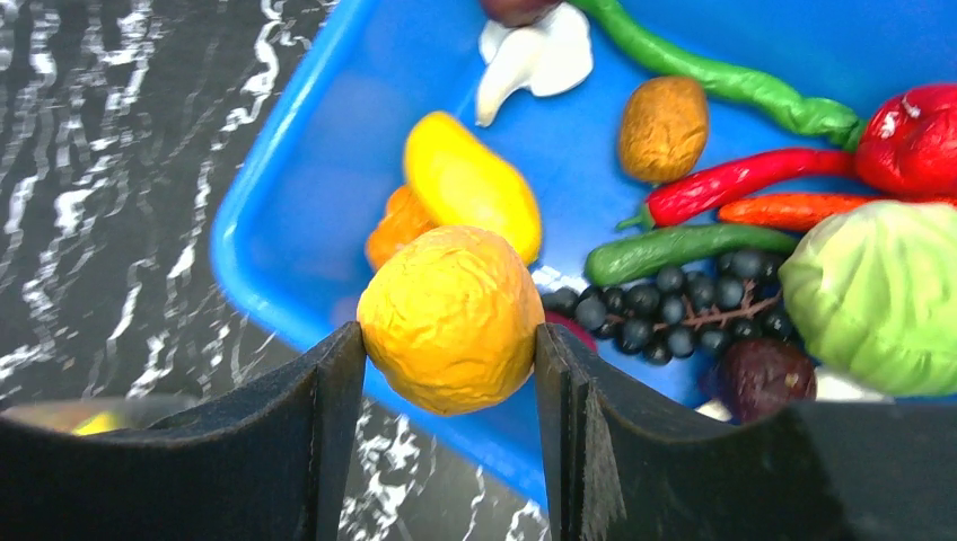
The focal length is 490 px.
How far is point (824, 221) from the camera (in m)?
0.260
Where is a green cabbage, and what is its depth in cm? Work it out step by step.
Position in the image: (868, 273)
Opposite edges: (868, 204), (868, 384)
Size in pixels = 384 - 204 = 180 px
Physical size ≈ 8.9 cm
Depth = focal length × physical size / size in pixels = 490 × 8.9 / 180 = 24.2 cm
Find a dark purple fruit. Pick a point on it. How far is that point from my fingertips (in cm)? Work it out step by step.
Where the fingertips would meet: at (451, 332), depth ≈ 14.9 cm
Dark purple fruit: at (765, 369), depth ≈ 25.3 cm
Ahead = object depth - fingertip depth = 25.3 - 14.9 = 10.4 cm
Right of the fingertips ≈ 15.7 cm
Down from the fingertips ≈ 3.2 cm
Total distance = √(ahead² + right² + down²) = √(10.4² + 15.7² + 3.2²) = 19.1 cm
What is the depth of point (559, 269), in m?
0.336
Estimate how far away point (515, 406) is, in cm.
26.2
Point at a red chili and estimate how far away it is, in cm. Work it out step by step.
Position in the image: (719, 185)
Opposite edges: (641, 210), (848, 153)
Size in pixels = √((848 - 641)² + (210 - 153)²) = 215 px
Physical size ≈ 12.4 cm
Depth = focal length × physical size / size in pixels = 490 × 12.4 / 215 = 28.3 cm
